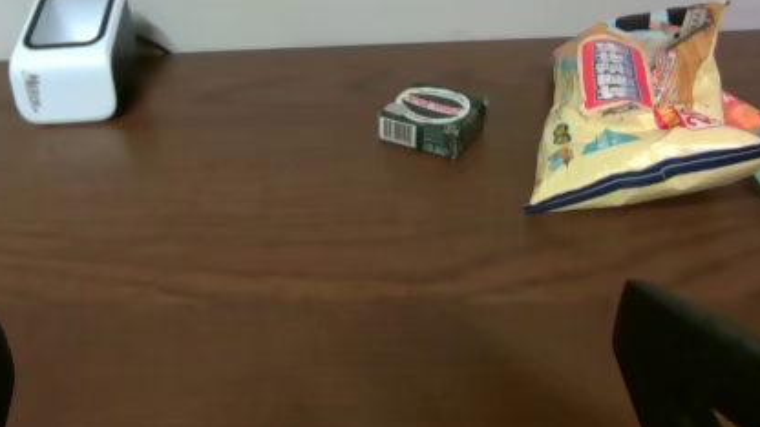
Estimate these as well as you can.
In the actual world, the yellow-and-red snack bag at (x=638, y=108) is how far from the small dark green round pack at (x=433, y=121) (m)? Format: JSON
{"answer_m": 0.131}

